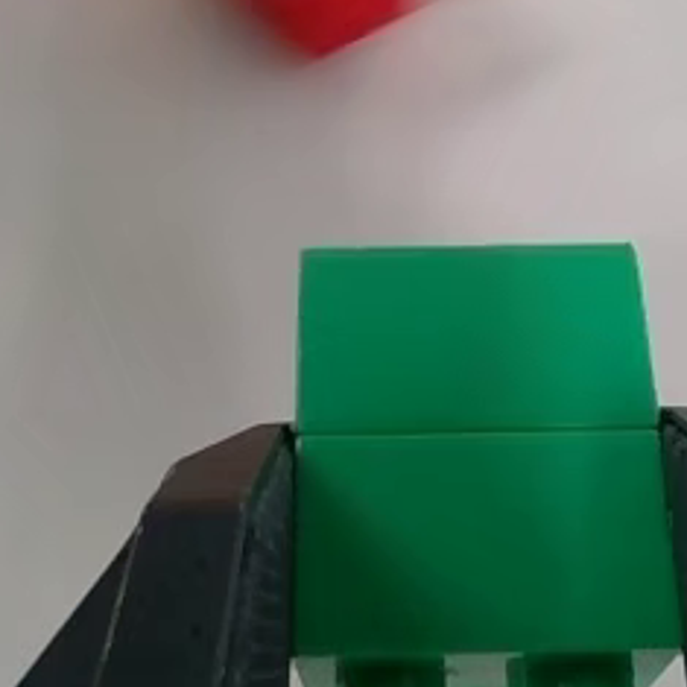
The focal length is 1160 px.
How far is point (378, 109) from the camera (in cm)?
20.5
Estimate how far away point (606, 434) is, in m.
0.10
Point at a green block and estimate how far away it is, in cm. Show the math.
Position in the image: (475, 340)
Opposite edges: (298, 343), (648, 337)
Span in the image = sqrt((648 - 298)^2 + (343 - 337)^2) = 350 px
Actual span: about 3.1 cm
Distance from the camera = focal length * actual span / span in the image = 1160 * 3.1 / 350 = 10.3 cm
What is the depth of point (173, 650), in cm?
6.6
